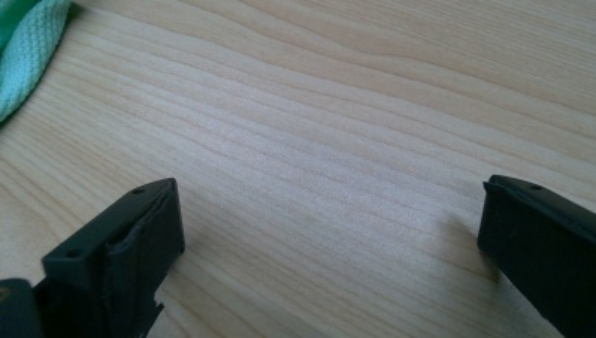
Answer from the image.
<question>What's the distance to point (347,142) from the camera position (cm)?</question>
<answer>11.4cm.</answer>
<question>What's the camera-distance offset of point (333,112) beyond point (138,243) (cm)?</question>
<answer>5.6cm.</answer>
<question>in the picture how much farther away point (571,142) is than point (156,277)
I need it in cm.</question>
<answer>3.9cm.</answer>
<question>Point (266,260) — depth (cm)?</question>
<answer>9.6cm.</answer>
<question>What's the depth of point (359,186) in this frame (cm)?</question>
<answer>10.7cm.</answer>
